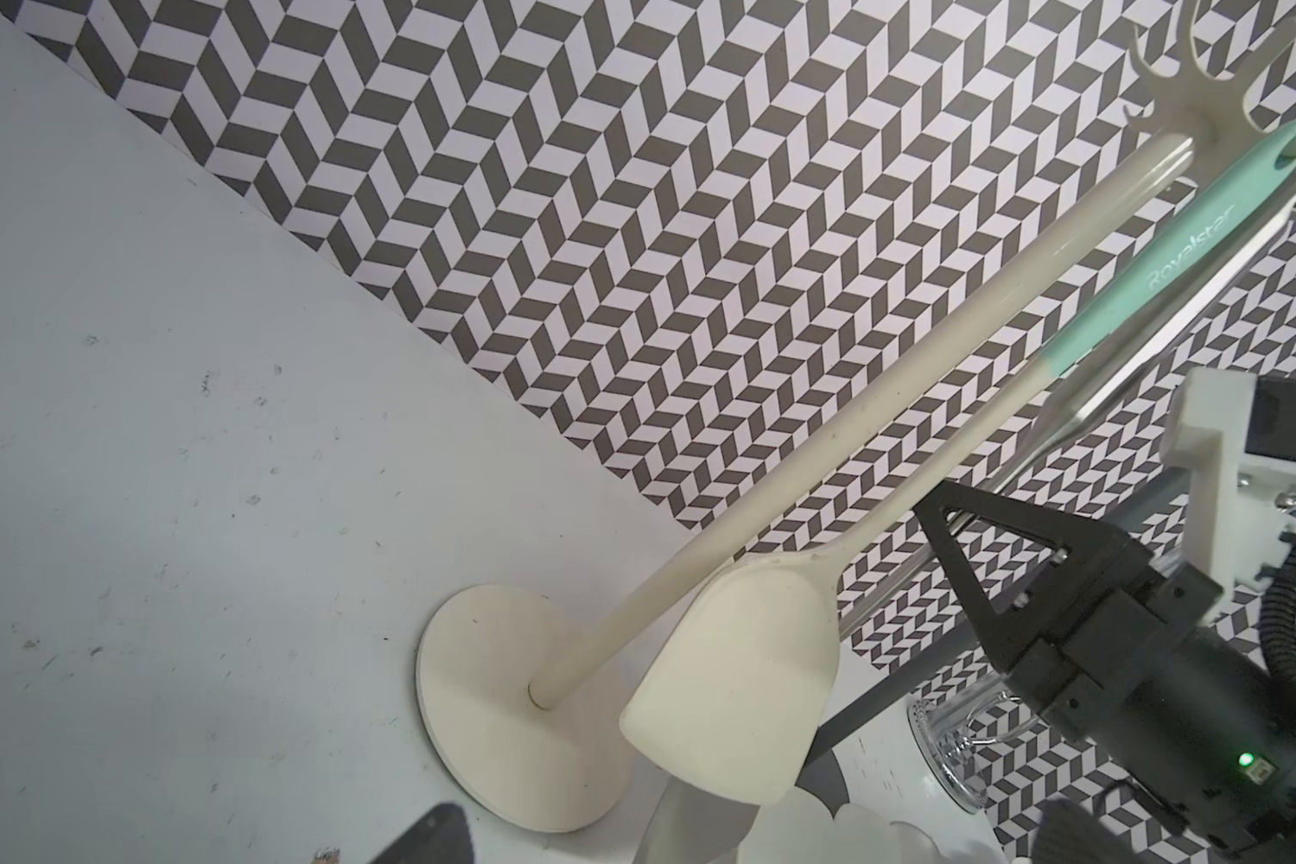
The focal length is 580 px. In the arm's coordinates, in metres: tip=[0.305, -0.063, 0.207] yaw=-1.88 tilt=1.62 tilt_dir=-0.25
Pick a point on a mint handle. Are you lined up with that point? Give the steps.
Mint handle: pixel (1164, 263)
Spot straight below the gripper: below the picture
Error right in the picture ≈ 0.051 m
Error up in the picture ≈ 0.142 m
Picture right, in the arm's axes = (cos(yaw), sin(yaw)) = (cos(-1.88), sin(-1.88)) = (-0.304, -0.953)
Picture up, in the arm's axes = (-sin(yaw), cos(yaw)) = (0.953, -0.304)
Move = error right × picture right + error up × picture up = 0.051 × (-0.304, -0.953) + 0.142 × (0.953, -0.304) = (0.120, -0.092) m
Goal = tip + move = (0.305, -0.063) + (0.120, -0.092) = (0.425, -0.155) m
Distance to move = √(0.120² + (-0.092)²) = 0.151 m
Lined up (within 0.02 m)? 0.151 ≥ 0.02, so no
